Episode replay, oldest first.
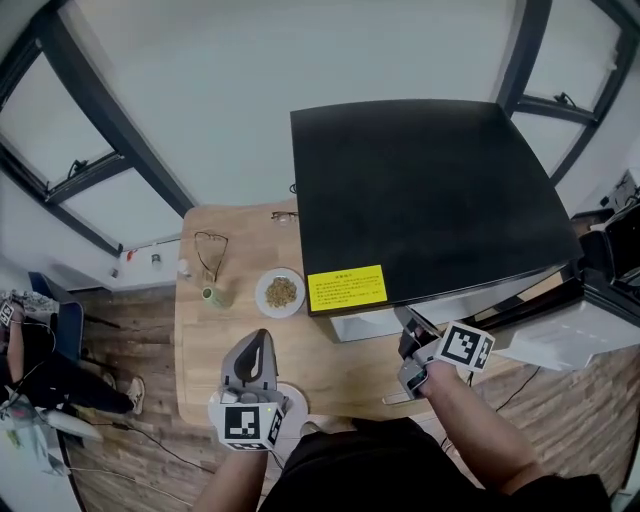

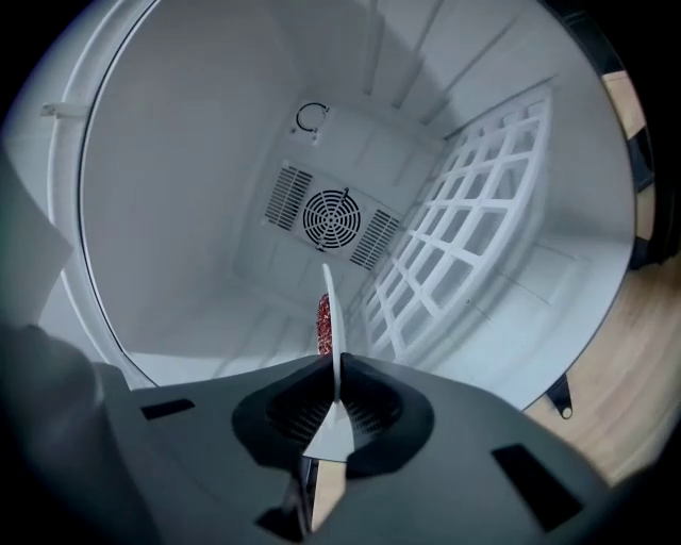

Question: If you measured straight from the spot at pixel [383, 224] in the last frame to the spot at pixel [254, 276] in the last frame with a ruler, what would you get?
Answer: Around 22.8 cm.

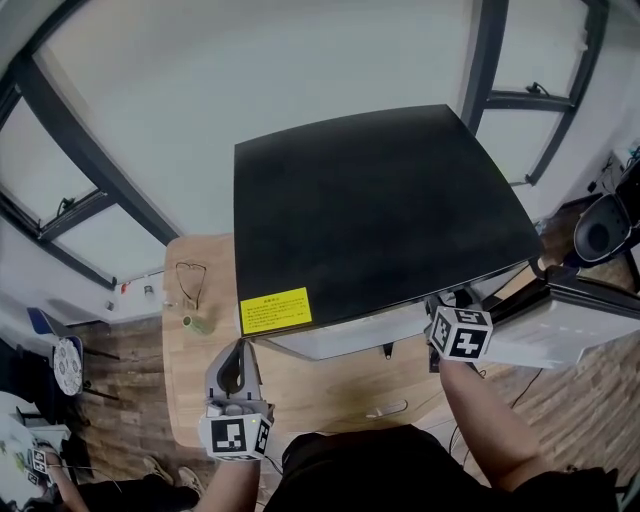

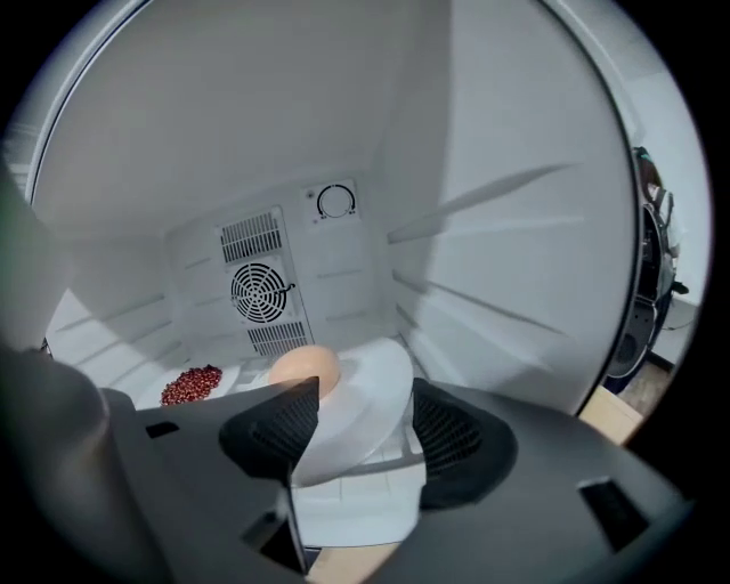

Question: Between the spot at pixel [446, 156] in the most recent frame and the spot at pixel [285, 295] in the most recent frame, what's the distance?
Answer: 21.3 cm or so.

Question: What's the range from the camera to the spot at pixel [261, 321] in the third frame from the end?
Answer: I'd estimate 22.8 cm.

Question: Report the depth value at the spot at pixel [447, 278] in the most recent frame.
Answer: Approximately 8.3 cm.

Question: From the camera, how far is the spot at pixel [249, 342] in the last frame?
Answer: 22.5 cm.

